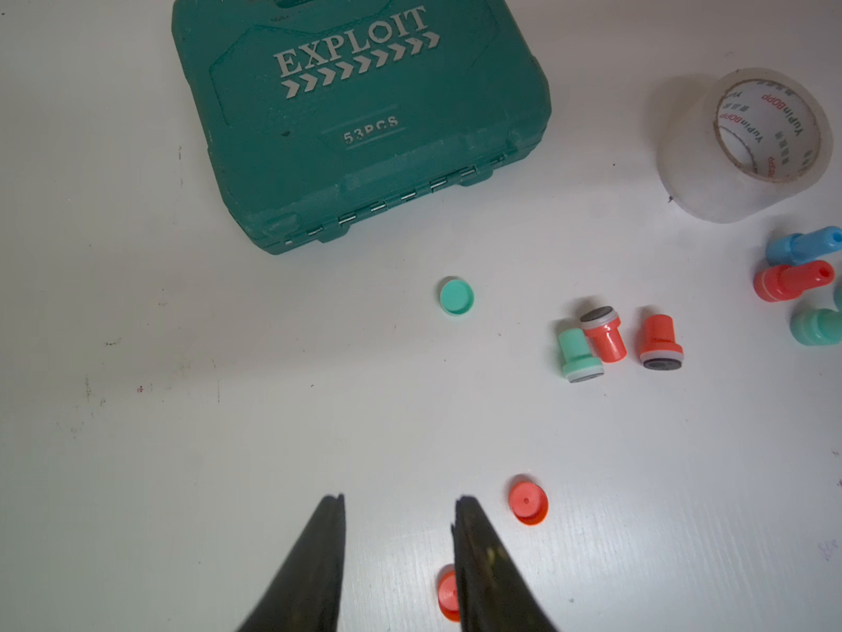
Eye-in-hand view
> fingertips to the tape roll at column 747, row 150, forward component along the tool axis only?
271 mm
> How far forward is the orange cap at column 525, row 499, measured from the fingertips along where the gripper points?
107 mm
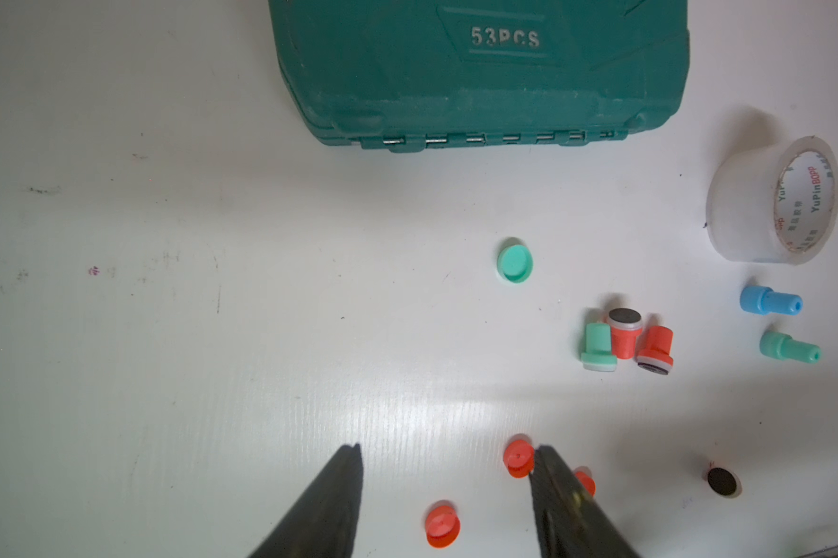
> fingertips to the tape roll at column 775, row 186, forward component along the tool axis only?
194 mm
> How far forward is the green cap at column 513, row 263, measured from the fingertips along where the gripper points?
155 mm
